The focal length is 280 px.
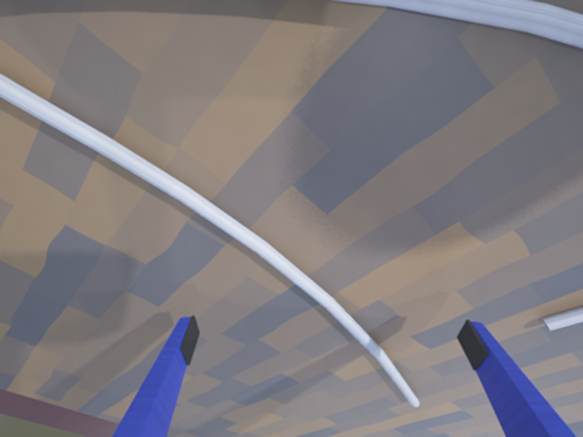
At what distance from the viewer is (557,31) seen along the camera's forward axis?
63 mm

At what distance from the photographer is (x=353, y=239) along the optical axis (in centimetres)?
11.0

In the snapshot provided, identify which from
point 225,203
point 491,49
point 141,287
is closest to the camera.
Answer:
point 491,49

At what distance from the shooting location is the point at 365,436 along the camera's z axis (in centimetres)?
24.3

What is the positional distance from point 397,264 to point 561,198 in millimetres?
58

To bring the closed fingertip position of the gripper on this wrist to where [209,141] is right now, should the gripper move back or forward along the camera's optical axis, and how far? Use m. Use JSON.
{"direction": "back", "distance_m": 0.025}

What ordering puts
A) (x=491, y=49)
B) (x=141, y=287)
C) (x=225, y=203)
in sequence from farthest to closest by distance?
(x=141, y=287) > (x=225, y=203) > (x=491, y=49)

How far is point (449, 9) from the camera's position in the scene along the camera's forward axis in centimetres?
6.2

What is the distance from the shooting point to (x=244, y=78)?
77 mm

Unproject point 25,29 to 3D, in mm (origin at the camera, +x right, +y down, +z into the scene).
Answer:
(-69, -49, 72)

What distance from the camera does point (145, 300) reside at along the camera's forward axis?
14.0 cm

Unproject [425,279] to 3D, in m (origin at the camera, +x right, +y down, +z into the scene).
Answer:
(0.058, 0.027, 0.122)

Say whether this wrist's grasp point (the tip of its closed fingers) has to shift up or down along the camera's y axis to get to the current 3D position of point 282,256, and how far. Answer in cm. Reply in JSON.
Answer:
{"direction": "up", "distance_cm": 2.8}

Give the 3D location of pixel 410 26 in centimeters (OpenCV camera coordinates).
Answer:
(2.9, -4.7, 6.8)

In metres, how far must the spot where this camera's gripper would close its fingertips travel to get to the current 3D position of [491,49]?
0.10

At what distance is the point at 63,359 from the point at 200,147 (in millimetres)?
188

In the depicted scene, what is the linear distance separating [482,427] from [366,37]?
288 millimetres

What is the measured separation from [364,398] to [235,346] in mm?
105

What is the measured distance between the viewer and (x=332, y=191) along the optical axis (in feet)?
0.32

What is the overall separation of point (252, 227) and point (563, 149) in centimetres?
10.3

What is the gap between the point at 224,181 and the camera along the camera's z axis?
0.317 ft

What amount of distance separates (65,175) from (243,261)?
0.07 m

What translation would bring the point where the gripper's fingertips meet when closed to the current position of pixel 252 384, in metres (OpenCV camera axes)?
(-0.042, 0.070, 0.078)

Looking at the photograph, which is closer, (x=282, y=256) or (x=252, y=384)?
(x=282, y=256)

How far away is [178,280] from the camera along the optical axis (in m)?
0.13

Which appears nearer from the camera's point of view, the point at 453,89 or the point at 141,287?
the point at 453,89
